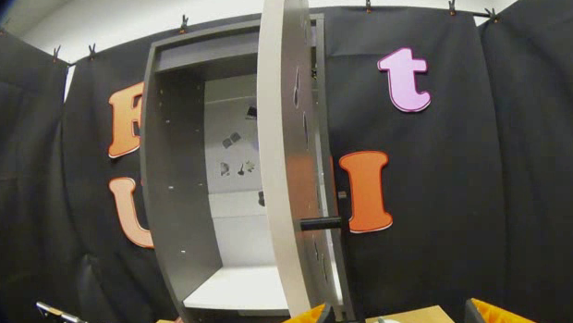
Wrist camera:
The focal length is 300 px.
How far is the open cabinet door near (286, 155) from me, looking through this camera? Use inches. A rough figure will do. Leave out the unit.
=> 6
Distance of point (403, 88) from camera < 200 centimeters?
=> yes
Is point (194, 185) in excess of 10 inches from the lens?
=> yes
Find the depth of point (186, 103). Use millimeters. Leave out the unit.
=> 678
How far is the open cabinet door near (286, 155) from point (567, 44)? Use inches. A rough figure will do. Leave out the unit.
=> 35
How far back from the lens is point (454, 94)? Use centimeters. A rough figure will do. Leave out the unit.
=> 78
